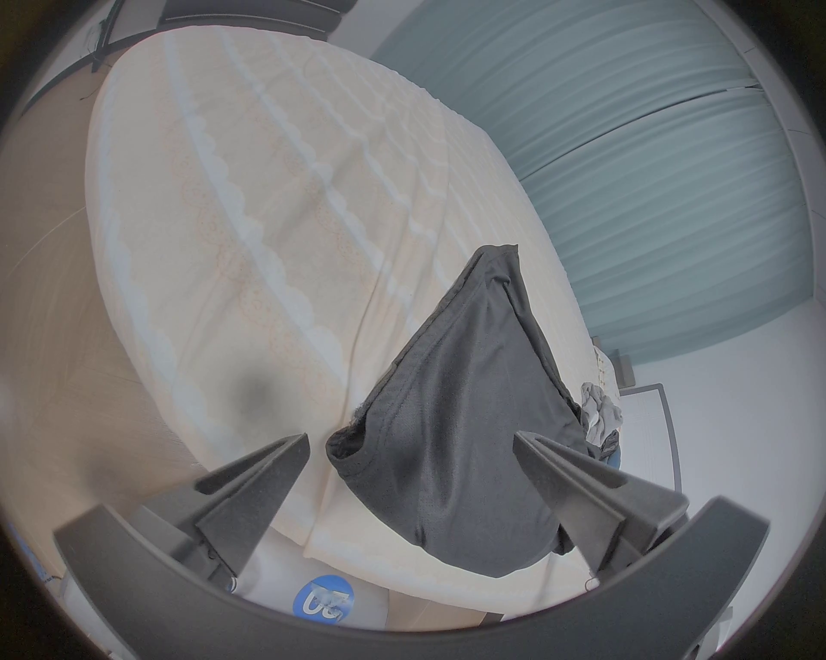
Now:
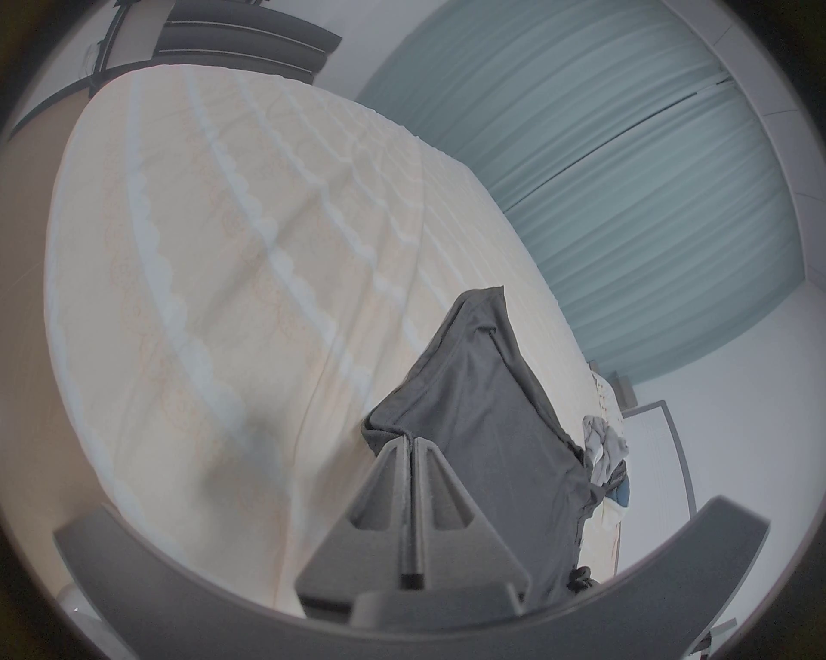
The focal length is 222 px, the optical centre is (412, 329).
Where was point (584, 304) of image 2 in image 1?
[592, 279]
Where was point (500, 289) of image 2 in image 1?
[514, 247]
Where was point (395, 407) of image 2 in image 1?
[430, 325]
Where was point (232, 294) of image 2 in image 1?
[300, 219]
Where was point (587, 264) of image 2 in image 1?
[599, 239]
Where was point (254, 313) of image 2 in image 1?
[319, 236]
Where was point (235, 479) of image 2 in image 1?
[302, 369]
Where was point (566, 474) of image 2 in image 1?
[564, 427]
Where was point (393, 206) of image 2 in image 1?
[422, 163]
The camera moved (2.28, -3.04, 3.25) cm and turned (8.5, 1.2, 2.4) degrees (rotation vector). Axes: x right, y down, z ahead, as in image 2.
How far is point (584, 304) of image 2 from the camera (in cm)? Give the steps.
In image 1: (592, 279)
Lens distortion: too large to triangulate
Estimated depth ≈ 130.0 cm
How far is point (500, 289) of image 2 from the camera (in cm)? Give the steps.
In image 1: (514, 247)
Lens distortion: too large to triangulate
Estimated depth ≈ 32.9 cm
